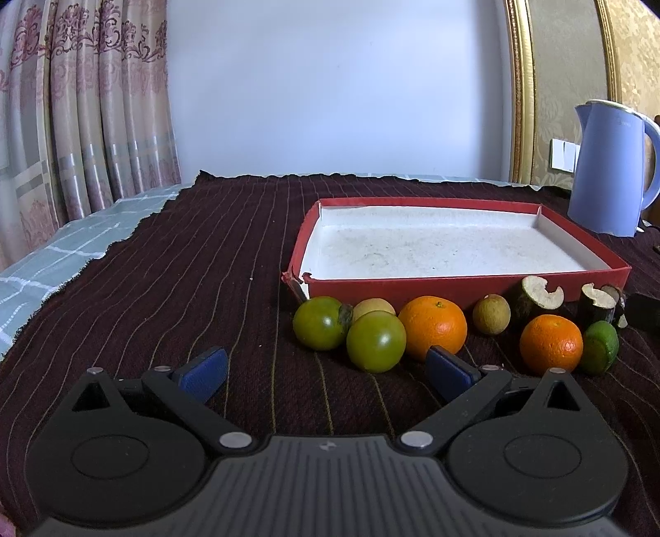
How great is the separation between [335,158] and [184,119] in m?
0.625

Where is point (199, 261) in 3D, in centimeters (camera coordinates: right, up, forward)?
(-13.5, 1.4, 30.5)

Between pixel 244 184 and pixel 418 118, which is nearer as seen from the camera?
pixel 244 184

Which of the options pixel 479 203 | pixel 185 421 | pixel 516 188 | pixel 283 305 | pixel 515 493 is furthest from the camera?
pixel 516 188

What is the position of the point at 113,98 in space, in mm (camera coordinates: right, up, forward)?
(-701, 574, 703)

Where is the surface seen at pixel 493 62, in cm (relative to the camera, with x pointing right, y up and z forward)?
(50.7, 64.8, 67.3)

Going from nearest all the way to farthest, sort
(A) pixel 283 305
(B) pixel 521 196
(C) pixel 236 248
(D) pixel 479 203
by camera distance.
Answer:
(A) pixel 283 305, (C) pixel 236 248, (D) pixel 479 203, (B) pixel 521 196

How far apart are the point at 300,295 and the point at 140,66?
1.243 metres

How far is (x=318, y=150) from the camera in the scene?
961 mm

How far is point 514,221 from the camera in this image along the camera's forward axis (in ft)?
1.177

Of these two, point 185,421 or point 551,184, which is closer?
point 185,421

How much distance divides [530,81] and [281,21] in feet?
2.612

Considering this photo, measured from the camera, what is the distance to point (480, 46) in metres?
0.661

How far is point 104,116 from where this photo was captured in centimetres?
70.9

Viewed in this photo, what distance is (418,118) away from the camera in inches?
32.83

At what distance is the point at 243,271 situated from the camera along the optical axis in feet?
0.921

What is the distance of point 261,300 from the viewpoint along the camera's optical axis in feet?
0.771

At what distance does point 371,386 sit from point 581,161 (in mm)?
542

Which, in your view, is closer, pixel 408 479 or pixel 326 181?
pixel 408 479

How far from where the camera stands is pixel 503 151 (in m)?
0.794

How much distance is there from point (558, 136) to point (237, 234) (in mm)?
896

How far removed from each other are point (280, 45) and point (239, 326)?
0.998 metres

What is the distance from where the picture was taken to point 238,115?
3.139 ft
